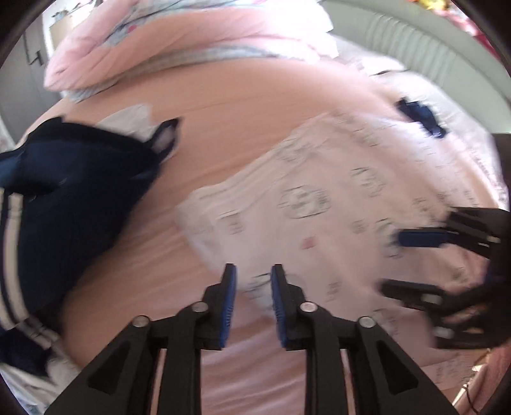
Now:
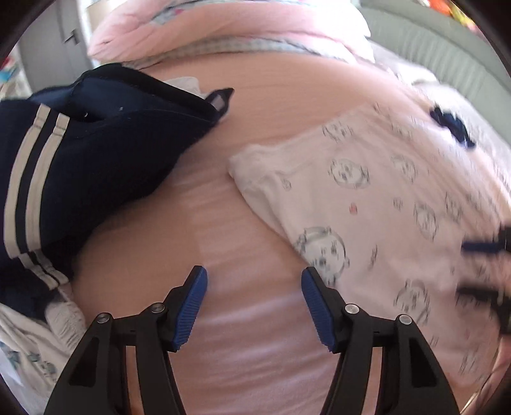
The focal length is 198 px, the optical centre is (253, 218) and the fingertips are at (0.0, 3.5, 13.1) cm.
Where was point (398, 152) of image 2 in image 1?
[359, 163]
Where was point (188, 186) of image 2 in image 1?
[144, 238]
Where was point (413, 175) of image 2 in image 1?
[377, 187]
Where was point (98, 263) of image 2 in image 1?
[80, 318]
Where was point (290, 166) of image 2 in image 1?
[240, 206]
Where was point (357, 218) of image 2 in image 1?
[313, 252]
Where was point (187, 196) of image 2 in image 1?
[143, 249]
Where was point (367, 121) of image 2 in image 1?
[325, 132]
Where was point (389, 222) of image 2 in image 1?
[349, 250]
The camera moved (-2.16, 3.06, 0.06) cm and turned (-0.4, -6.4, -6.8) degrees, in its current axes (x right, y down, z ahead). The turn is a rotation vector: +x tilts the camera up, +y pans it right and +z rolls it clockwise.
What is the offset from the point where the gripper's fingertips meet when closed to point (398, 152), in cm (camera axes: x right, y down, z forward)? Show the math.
In image 1: (359, 163)
Lens distortion: too large to triangulate
Estimated depth ~ 17.5 cm
Right of the camera ~ 16.9 cm
Down from the camera ~ -7.6 cm
From the fingertips = (right, down, depth) - fingertips = (16.9, -7.6, 17.5) - (0.0, 3.5, 13.1) = (16.9, -11.1, 4.4) cm
Would closing now pinch that exact spot? no
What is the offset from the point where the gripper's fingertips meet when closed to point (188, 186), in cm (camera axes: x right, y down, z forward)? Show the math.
In image 1: (144, 238)
Lens distortion: large, but it mostly cancels out here
With the camera's turn undone = (144, 238) rotated by (0.4, 6.4, 6.8) degrees = (170, 225)
Shift in y = 225 - 186 = 39 px
Pixels from centre = 225 - 218 = 7 px
Depth = (focal length * move down - pixels from centre * move ahead) / shift = (198 * 3.06 - 7 * 0.06) / 39 = (605.88 - 0.42) / 39 = 605.46 / 39 = 15.5 cm
Right of the camera ~ -5.3 cm
Down from the camera ~ -2.6 cm
From the fingertips = (right, down, depth) - fingertips = (-5.3, -2.6, 15.5) - (0.0, 3.5, 13.1) = (-5.3, -6.1, 2.4) cm
Would closing now pinch that exact spot? no
